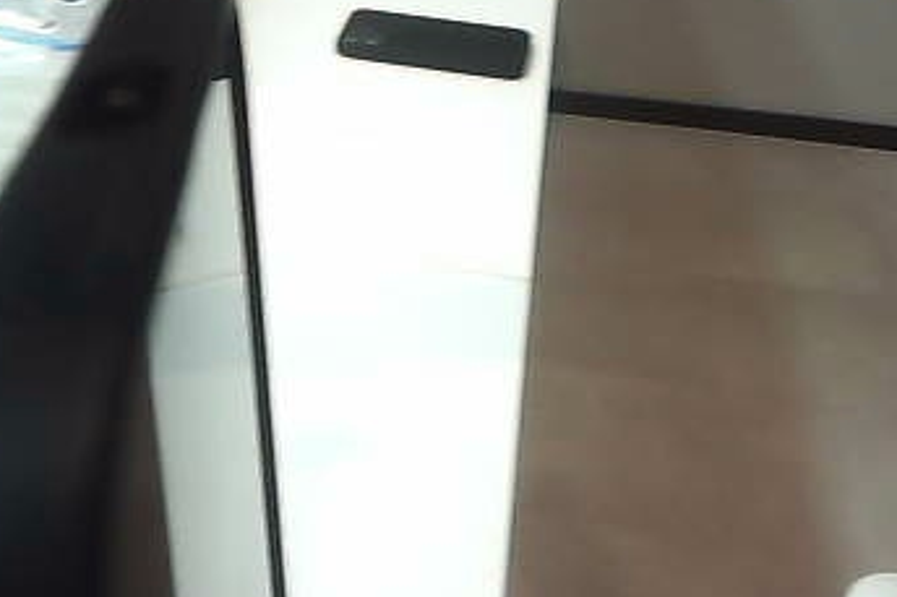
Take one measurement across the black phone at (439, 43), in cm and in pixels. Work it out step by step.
Actual size ≈ 16.4 cm
Edges: (342, 30), (528, 56)
Size in pixels = √((528 − 342)² + (56 − 30)²) = 188 px
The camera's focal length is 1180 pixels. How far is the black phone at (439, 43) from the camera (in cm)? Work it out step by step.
Depth = focal length × actual size ÷ size in pixels = 1180 × 16.4 ÷ 188 = 102.9 cm
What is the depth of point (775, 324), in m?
1.95
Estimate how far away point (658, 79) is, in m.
2.44
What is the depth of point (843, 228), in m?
2.19
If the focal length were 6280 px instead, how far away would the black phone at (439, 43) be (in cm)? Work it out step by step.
Depth = focal length × actual size ÷ size in pixels = 6280 × 16.4 ÷ 188 = 547.8 cm
